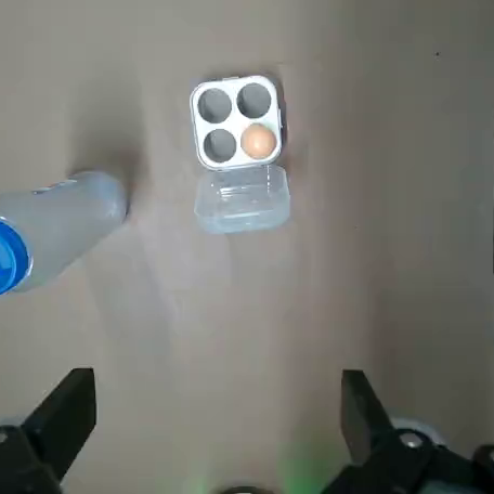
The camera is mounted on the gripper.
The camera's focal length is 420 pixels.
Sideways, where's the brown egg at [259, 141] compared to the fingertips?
right 2.1 cm

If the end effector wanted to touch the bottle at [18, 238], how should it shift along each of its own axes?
left 17.2 cm / up 2.9 cm / forward 17.6 cm

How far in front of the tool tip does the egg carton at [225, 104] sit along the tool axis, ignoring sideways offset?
37.0 cm

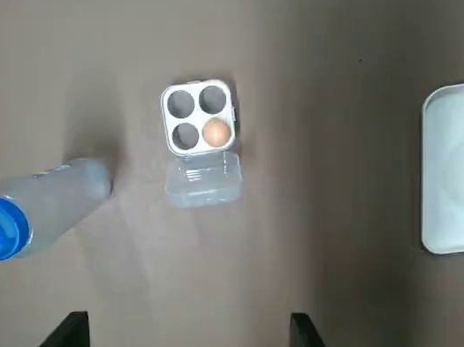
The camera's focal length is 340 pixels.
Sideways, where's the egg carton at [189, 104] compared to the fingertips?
left 2.9 cm

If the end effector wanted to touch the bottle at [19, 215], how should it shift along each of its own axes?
left 18.0 cm / up 2.0 cm / forward 17.5 cm

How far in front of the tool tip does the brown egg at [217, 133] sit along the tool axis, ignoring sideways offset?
34.4 cm

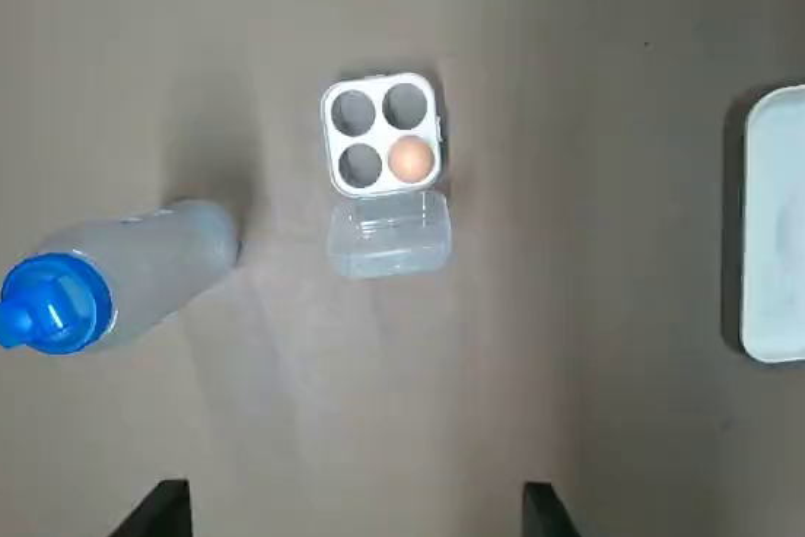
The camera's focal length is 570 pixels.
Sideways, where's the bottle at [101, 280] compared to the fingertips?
left 17.1 cm

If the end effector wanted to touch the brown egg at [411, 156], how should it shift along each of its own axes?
right 2.1 cm / up 13.7 cm / forward 35.6 cm

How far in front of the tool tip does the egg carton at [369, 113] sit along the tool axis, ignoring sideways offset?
38.6 cm

